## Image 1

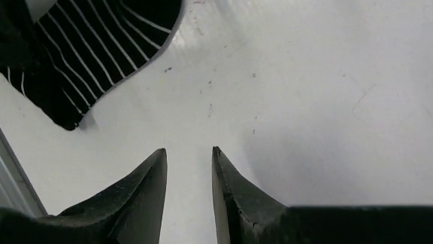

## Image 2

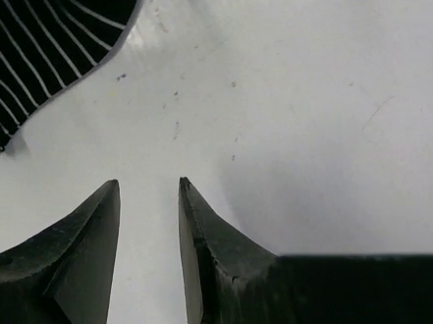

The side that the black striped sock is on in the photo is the left.
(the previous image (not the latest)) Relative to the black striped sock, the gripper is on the right.
